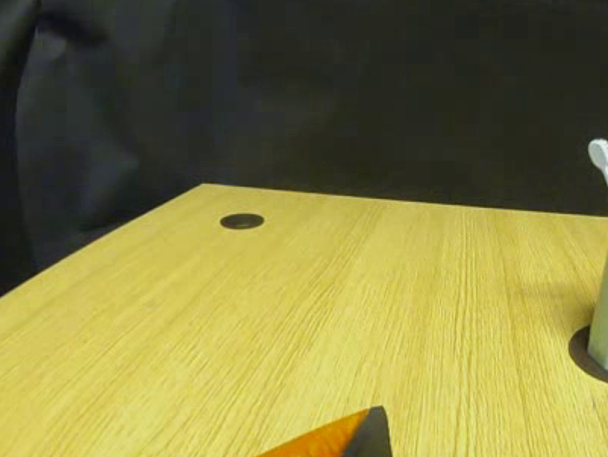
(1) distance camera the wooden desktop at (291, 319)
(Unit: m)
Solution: 0.387
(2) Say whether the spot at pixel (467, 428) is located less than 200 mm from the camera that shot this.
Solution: No.
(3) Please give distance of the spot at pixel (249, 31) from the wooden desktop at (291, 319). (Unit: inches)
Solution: 16.8
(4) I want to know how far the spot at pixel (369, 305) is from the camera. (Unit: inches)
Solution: 15.8
